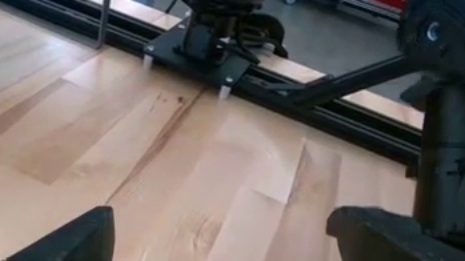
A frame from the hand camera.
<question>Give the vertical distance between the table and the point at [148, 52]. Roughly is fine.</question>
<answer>around 2 centimeters</answer>
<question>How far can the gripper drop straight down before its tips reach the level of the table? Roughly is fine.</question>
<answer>around 18 centimeters</answer>
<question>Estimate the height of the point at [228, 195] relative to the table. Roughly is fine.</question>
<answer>around 0 centimeters</answer>
